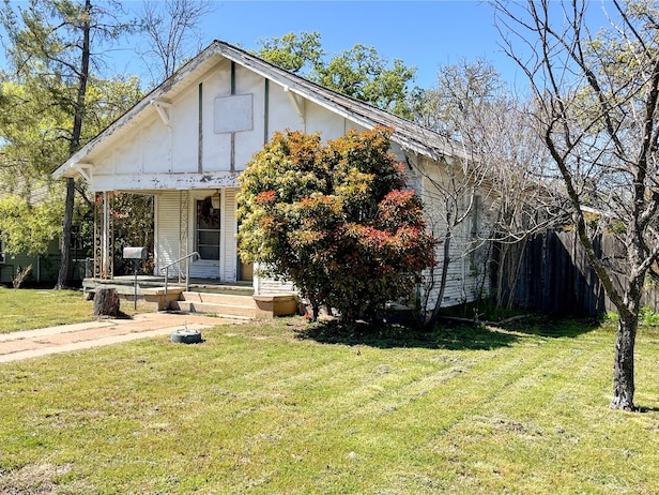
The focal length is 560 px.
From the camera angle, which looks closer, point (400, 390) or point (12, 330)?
point (400, 390)

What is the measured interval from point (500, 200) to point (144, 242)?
1219 cm

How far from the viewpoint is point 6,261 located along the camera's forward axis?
20.9 metres

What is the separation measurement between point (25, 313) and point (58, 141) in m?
8.49

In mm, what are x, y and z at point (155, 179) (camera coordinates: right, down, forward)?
(-4296, -1678, 13899)

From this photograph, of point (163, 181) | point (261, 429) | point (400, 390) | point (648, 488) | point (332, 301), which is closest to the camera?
point (648, 488)

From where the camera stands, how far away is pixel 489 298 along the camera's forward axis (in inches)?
498

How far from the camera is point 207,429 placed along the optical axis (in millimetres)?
4726

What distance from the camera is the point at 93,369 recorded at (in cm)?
686

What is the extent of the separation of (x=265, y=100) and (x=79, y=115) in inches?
333

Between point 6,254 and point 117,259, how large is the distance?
446 cm

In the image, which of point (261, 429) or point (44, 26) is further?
point (44, 26)

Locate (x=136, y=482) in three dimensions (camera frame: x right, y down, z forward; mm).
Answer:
(-1272, 1547, 3705)

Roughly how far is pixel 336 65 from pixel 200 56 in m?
19.9

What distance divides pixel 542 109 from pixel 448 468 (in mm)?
3011

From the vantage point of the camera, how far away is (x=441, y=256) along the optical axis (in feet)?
38.7

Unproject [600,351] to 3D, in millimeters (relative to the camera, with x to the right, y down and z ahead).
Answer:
(4152, 1597, 8609)

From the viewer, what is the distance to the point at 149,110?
13.9m

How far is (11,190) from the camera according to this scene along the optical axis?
19.0m

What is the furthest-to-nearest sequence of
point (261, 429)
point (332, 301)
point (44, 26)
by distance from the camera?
point (44, 26)
point (332, 301)
point (261, 429)

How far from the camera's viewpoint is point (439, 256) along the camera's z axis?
11742 millimetres

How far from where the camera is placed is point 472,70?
1370 centimetres

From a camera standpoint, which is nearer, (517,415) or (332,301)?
(517,415)
